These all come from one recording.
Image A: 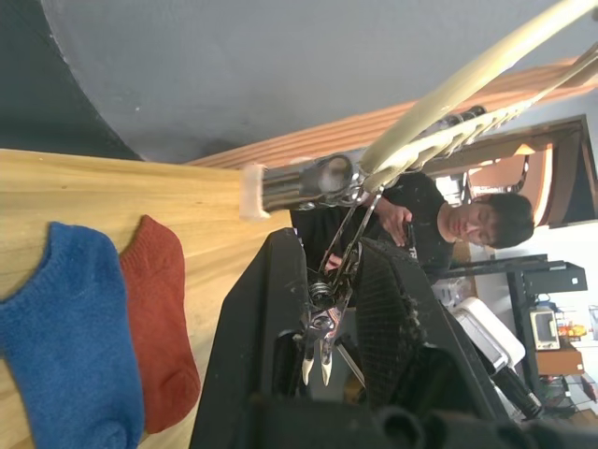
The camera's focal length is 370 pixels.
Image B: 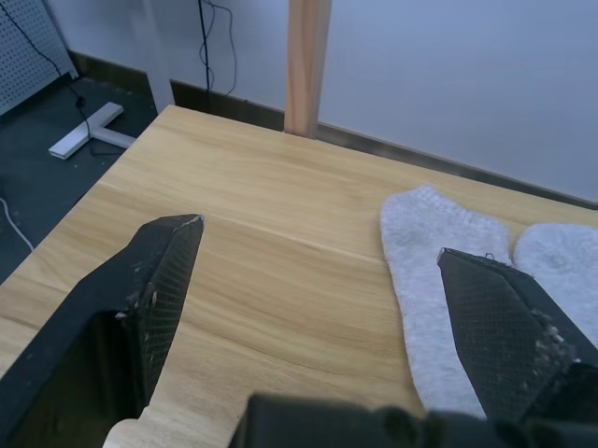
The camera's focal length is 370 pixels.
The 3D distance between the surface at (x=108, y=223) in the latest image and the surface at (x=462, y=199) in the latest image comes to 28 cm.
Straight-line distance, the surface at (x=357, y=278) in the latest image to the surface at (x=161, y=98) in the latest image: 90 cm.
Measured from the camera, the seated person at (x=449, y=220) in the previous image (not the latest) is 103 cm away.
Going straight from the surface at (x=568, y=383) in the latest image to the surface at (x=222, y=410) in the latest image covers 19 cm.
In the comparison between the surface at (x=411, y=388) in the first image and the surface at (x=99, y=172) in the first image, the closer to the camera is the surface at (x=411, y=388) in the first image.
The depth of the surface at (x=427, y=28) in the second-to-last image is 57 cm.
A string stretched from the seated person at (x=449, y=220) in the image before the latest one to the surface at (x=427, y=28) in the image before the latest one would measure 60 cm.
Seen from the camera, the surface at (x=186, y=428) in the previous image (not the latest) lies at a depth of 34 cm.
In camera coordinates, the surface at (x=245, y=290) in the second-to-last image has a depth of 7 cm.
